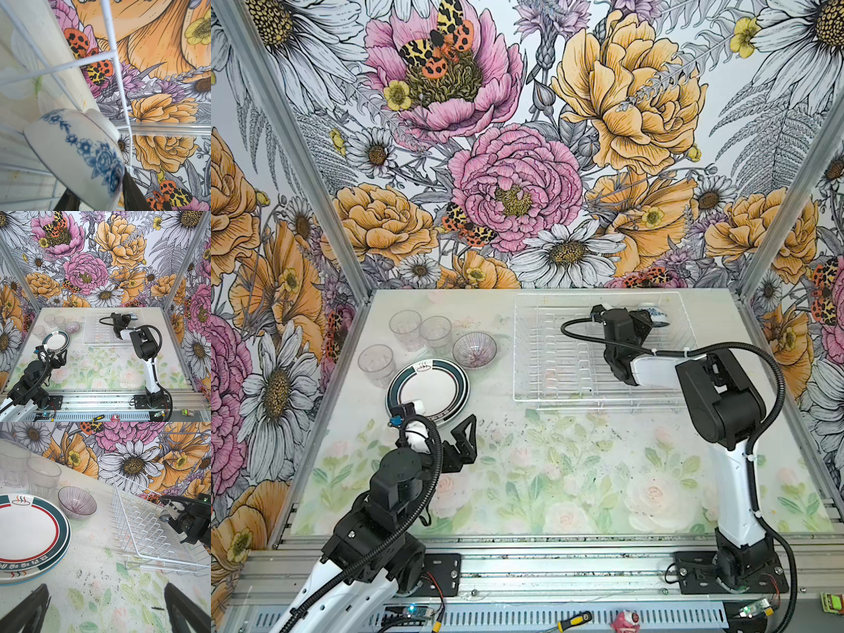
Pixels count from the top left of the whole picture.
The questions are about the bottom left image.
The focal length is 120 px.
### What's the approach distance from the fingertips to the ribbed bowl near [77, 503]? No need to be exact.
32 centimeters.

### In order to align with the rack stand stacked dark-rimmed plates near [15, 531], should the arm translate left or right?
Left.

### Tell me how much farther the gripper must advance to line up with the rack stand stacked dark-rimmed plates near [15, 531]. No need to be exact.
15 centimeters.

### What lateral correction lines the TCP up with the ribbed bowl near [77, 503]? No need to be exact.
9 centimeters left.

